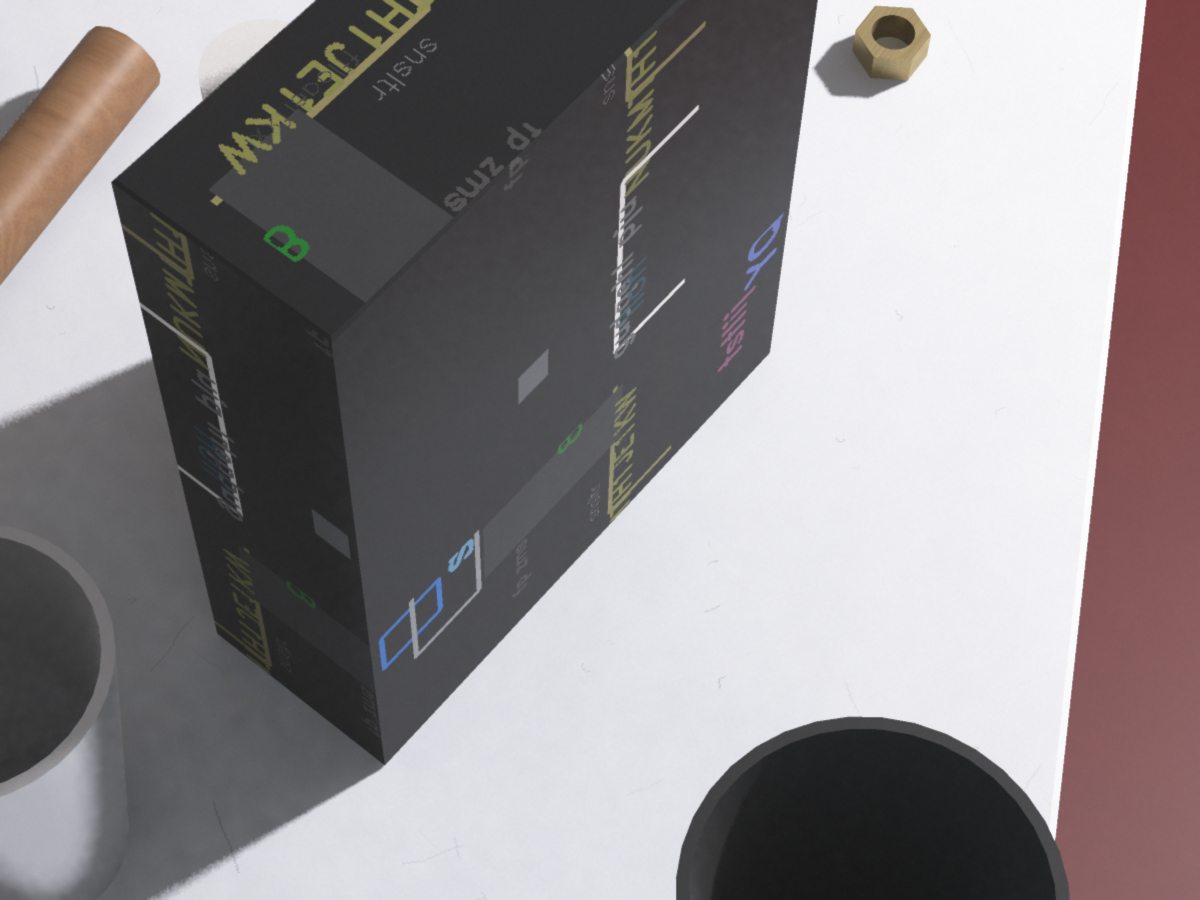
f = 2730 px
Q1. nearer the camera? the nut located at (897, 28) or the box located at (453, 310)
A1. the box

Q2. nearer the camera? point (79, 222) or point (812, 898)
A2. point (812, 898)

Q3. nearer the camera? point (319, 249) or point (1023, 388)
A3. point (319, 249)

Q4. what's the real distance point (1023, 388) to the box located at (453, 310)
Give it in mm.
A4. approximately 244 millimetres

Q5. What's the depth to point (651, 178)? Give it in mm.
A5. approximately 601 millimetres

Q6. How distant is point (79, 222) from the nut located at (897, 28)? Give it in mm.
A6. approximately 245 millimetres

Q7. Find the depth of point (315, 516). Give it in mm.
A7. approximately 591 millimetres

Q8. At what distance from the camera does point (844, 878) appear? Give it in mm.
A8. approximately 656 millimetres

